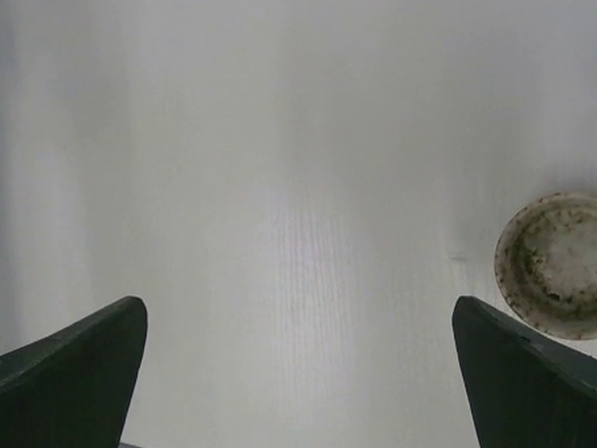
**Question:** If grasping right here misses the cup near <576, 267>, was the gripper too far to the left or right in the camera view?
**Answer:** left

**Question:** If a left-to-right scan line sweeps across the photo, does it pass the gripper before or after the cup near <576, 267>?
**Answer:** before

